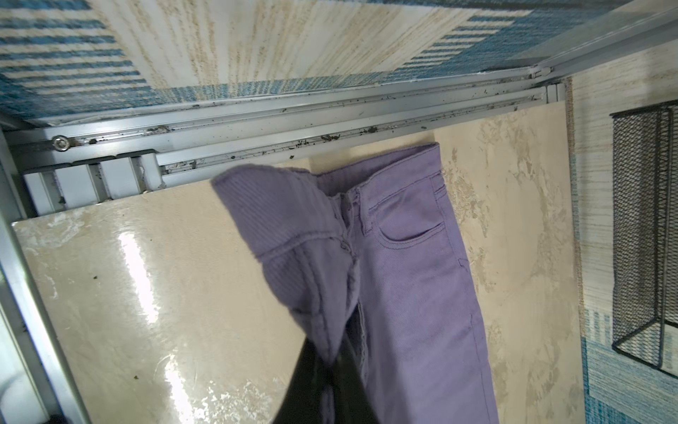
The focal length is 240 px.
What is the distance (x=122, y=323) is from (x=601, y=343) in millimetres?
788

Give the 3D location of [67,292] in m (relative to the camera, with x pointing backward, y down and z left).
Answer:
(-0.178, 0.061, 0.196)

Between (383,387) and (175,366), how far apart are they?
218 mm

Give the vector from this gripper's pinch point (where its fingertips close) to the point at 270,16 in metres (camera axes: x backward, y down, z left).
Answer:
(-0.050, -0.159, 0.036)

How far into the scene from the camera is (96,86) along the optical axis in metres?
0.17

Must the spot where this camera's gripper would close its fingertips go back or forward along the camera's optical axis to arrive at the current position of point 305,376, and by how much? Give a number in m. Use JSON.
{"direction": "back", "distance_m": 0.025}

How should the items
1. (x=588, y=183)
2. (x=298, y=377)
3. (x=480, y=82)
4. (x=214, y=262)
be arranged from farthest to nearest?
(x=588, y=183)
(x=480, y=82)
(x=214, y=262)
(x=298, y=377)

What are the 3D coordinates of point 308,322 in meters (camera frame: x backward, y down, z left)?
(-0.076, 0.035, 0.006)

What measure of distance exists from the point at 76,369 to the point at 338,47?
1.033 feet

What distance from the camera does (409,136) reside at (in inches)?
11.35

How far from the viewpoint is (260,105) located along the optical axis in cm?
25.6

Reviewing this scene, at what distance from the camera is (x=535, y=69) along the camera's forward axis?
388 millimetres

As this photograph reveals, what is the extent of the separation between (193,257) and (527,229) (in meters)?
0.47

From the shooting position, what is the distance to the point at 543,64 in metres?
0.38

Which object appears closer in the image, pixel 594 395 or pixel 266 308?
pixel 266 308

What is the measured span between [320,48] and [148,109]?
161mm

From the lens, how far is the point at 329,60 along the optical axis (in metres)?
0.21

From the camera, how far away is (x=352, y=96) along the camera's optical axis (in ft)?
0.94

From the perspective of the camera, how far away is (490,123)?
1.112 ft

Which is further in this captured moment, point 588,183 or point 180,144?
point 588,183

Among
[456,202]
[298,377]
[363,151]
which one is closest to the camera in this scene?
[298,377]

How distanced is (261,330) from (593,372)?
0.70m

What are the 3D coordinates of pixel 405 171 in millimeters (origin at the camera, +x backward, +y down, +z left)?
(-279, -38, -90)

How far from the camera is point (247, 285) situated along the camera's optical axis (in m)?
0.23

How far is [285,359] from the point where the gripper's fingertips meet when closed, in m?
0.18

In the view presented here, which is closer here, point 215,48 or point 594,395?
point 215,48

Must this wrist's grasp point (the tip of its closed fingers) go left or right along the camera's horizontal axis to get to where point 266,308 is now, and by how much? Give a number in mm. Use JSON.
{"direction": "left", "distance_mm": 61}
